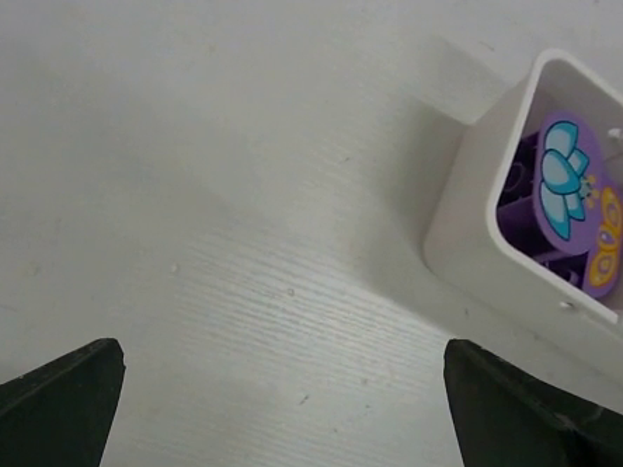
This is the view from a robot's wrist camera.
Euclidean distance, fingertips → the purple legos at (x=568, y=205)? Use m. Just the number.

0.137

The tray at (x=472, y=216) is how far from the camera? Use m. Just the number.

0.209

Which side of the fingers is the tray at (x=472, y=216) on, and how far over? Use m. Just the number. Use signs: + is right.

0.067

